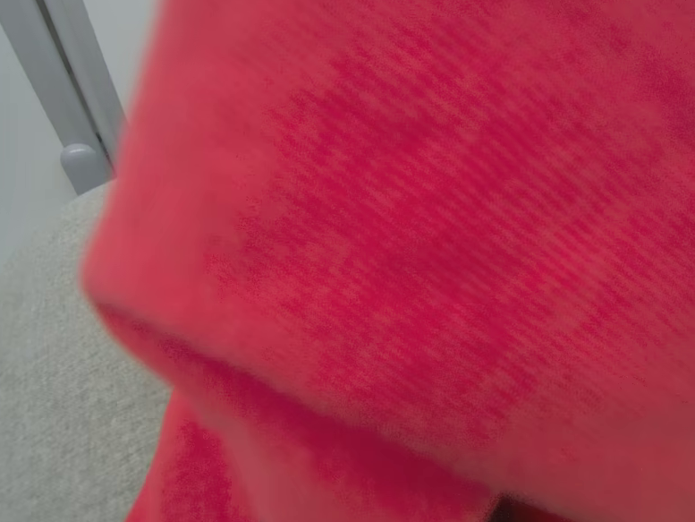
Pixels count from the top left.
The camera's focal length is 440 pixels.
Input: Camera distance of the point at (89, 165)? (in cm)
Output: That's 53.1 cm.
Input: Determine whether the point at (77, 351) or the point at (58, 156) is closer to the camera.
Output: The point at (77, 351) is closer to the camera.
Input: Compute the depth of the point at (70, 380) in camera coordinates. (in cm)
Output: Maybe 17.6 cm.
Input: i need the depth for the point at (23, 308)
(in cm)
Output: About 22.3 cm from the camera.
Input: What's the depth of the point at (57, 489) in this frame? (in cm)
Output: Looks like 14.6 cm.
